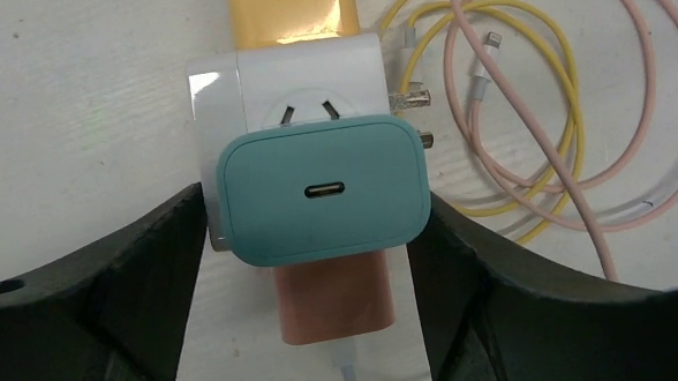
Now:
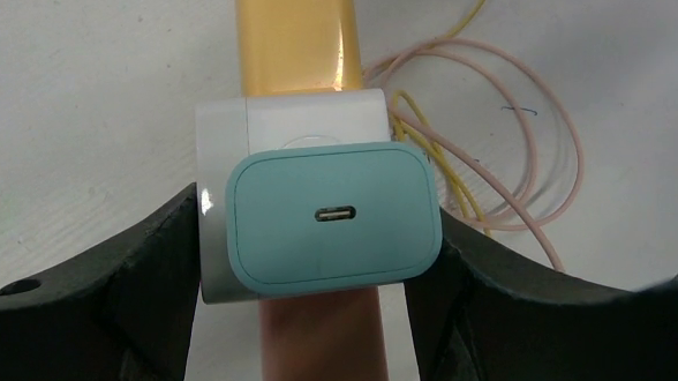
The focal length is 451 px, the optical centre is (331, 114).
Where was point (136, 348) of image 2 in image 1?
on the gripper
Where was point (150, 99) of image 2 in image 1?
hidden
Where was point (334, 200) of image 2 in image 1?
moved
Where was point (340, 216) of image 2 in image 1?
moved
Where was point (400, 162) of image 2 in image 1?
moved
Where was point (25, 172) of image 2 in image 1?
[118, 84]
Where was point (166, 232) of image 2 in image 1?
on the gripper
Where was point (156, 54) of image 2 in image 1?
out of view
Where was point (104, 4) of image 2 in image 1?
out of view
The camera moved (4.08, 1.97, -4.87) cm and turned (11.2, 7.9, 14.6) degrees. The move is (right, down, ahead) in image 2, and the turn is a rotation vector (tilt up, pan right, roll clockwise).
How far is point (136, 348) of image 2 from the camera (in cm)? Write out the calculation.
In image 1: it moves with the camera, so can't triangulate
Estimated depth ~ 8.6 cm
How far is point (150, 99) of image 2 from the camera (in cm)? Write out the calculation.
In image 1: hidden, so can't triangulate
Estimated depth ~ 23.5 cm
